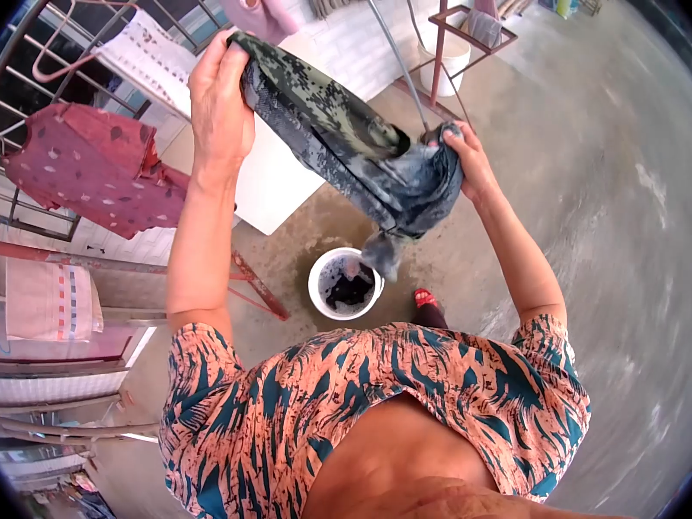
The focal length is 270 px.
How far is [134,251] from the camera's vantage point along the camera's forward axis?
1036 millimetres

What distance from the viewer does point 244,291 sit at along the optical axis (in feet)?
4.54

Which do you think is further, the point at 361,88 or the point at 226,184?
the point at 361,88

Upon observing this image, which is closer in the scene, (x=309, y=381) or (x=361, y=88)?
(x=309, y=381)

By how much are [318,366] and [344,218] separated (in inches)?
47.25

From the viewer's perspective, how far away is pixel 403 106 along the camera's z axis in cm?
139.6

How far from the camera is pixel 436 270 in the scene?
1.30m

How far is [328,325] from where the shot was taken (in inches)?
54.59

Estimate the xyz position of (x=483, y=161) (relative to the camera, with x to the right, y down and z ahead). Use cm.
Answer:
(20.6, -14.6, 34.4)

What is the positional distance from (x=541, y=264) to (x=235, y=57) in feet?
1.46

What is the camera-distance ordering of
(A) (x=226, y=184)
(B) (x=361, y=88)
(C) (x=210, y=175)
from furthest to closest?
(B) (x=361, y=88) > (A) (x=226, y=184) > (C) (x=210, y=175)

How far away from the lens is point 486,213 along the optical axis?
36.8 centimetres

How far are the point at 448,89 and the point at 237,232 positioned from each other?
152.5 cm

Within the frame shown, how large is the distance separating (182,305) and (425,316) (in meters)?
0.76

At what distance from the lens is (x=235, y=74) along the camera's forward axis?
0.527 ft

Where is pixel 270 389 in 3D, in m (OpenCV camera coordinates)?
(-0.073, 0.127, 0.231)

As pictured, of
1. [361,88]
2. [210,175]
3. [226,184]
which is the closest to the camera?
[210,175]

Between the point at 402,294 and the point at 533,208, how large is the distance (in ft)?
2.98

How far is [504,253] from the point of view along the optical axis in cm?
35.9

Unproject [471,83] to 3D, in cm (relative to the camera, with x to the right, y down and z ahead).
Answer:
(84.9, -119.2, 136.9)

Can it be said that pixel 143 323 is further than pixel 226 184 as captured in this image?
Yes

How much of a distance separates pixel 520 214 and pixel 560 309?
1163 millimetres

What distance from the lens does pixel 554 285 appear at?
1.018 feet
